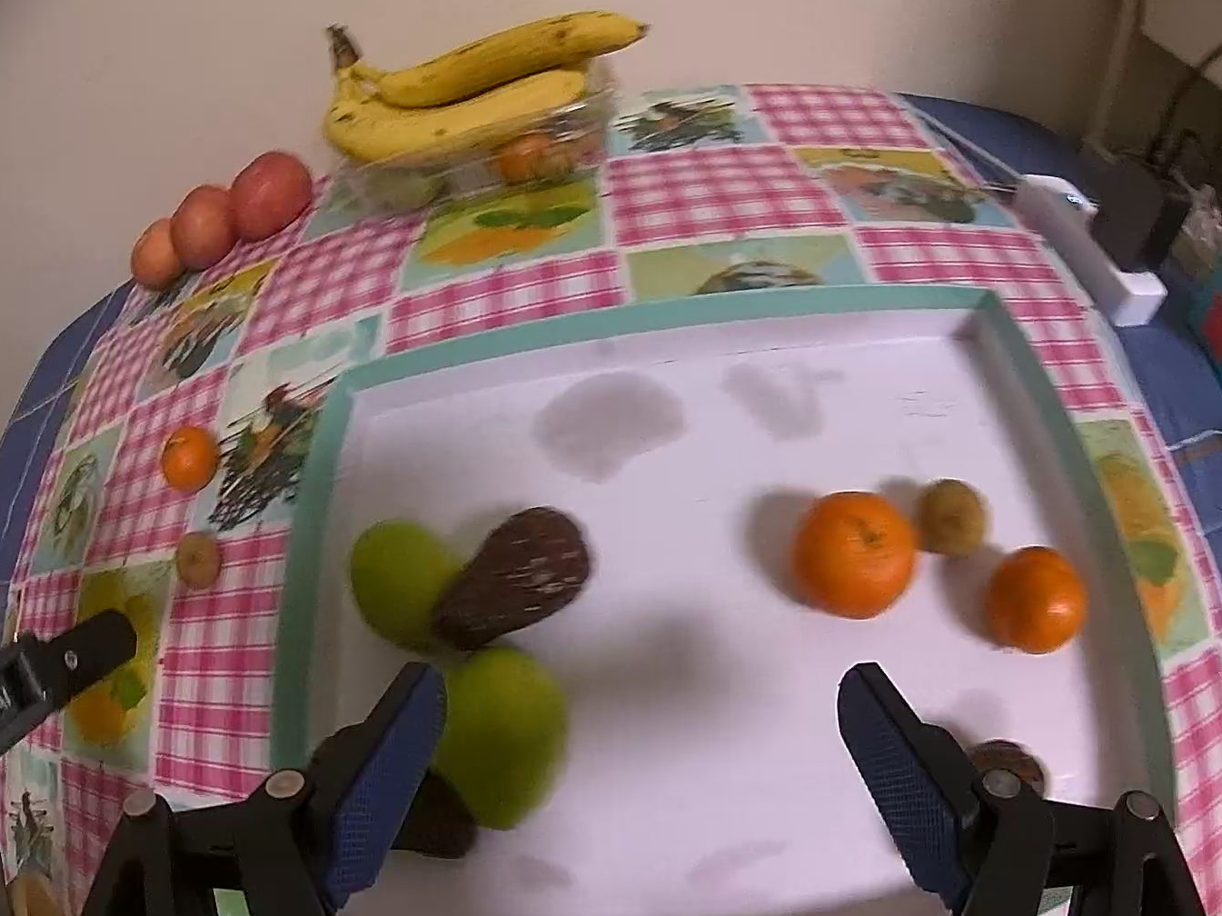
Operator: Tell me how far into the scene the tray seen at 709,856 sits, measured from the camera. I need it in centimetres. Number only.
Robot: 14.5
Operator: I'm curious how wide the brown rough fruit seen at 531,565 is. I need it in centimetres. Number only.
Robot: 2.7
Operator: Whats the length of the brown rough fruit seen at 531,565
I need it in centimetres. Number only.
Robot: 5.2
